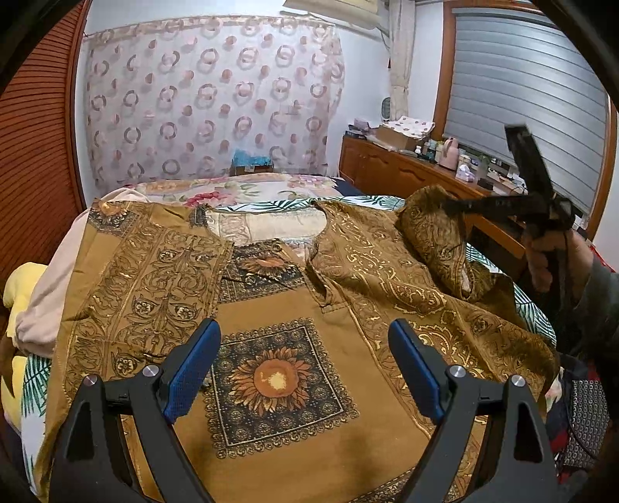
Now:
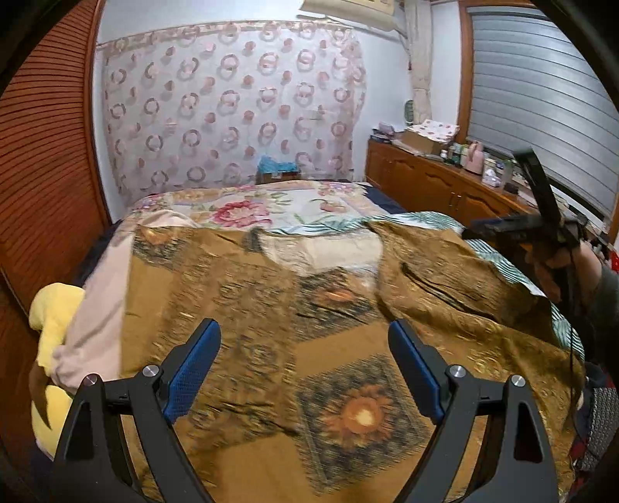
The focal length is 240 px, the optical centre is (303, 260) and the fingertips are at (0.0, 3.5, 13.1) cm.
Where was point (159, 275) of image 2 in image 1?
[107, 240]
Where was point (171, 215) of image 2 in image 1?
[129, 193]
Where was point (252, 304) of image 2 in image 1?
[185, 267]
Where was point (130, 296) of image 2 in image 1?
[80, 257]
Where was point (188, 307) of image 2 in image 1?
[128, 269]
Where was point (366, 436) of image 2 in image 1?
[277, 401]
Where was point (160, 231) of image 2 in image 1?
[114, 205]
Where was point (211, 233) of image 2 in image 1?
[160, 207]
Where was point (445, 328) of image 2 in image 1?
[382, 299]
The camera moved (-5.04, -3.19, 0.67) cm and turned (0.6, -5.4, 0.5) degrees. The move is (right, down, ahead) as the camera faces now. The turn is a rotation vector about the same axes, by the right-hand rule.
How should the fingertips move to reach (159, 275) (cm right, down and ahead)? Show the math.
In image 1: (107, 240)
Lens distortion: too large to triangulate
Depth ~ 20.6 cm
Right of the camera ~ -14.3 cm
Down from the camera ~ 1.5 cm
Offset = (right, down, depth) - fingertips = (-14.3, 1.5, 20.6) - (0.0, 3.5, 13.1) = (-14.3, -2.0, 7.5) cm
Between the fingers? no
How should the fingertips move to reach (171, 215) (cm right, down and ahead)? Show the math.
In image 1: (129, 193)
Lens distortion: too large to triangulate
Depth ~ 29.0 cm
Right of the camera ~ -18.2 cm
Down from the camera ~ -6.2 cm
Offset = (right, down, depth) - fingertips = (-18.2, -6.2, 29.0) - (0.0, 3.5, 13.1) = (-18.2, -9.7, 15.9) cm
Between the fingers? no
